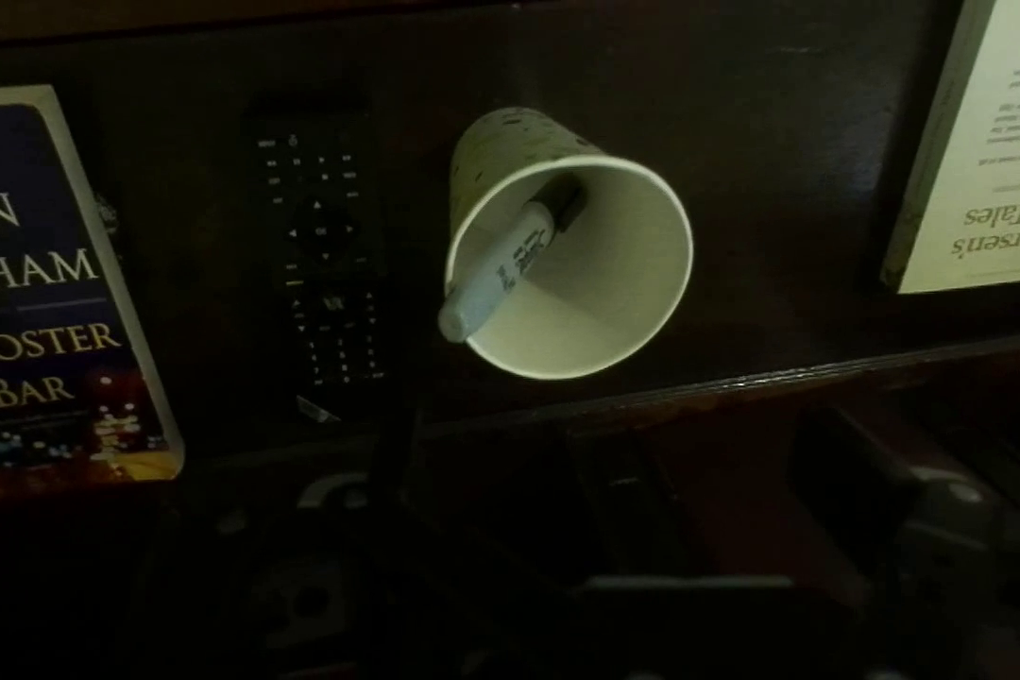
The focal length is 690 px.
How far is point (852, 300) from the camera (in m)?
0.41
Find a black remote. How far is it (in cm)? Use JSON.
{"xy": [312, 147], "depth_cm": 29.0}
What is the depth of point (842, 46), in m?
0.33
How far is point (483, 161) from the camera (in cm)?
26.2
